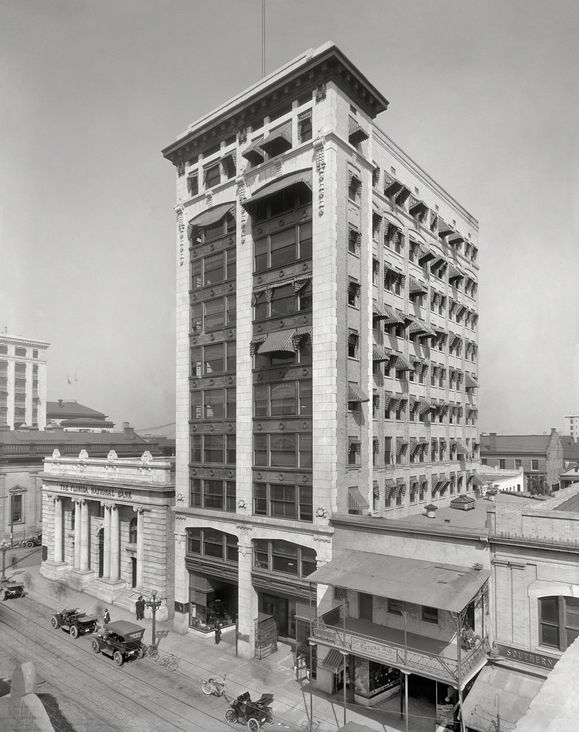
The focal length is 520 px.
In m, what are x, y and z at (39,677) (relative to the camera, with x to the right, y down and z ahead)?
(-13.79, 17.19, 28.48)

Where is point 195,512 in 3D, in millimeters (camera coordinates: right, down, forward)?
(-6720, 10528, 37094)

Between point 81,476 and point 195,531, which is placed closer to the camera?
point 195,531

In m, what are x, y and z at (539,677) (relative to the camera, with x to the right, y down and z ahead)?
(10.32, 12.87, 21.33)

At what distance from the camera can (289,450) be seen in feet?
105

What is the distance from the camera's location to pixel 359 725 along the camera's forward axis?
762 inches

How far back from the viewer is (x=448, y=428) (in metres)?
49.1

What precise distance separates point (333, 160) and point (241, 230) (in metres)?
8.19

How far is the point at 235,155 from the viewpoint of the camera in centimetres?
3694

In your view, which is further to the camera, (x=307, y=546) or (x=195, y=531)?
(x=195, y=531)

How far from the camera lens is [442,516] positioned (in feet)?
125

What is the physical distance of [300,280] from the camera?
31812 millimetres

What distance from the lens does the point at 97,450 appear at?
73125 millimetres

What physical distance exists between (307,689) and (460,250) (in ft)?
139

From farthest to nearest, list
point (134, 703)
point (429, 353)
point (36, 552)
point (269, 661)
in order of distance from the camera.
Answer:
point (36, 552), point (429, 353), point (269, 661), point (134, 703)

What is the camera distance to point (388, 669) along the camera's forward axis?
2666cm

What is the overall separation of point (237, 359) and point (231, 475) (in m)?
7.97

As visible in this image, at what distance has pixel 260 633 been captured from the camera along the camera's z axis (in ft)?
103

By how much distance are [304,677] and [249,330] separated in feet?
68.8

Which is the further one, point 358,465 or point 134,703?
point 358,465

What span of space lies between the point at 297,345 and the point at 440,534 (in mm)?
13576

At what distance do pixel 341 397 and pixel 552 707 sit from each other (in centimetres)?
2297

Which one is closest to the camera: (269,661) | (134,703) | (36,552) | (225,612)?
(134,703)
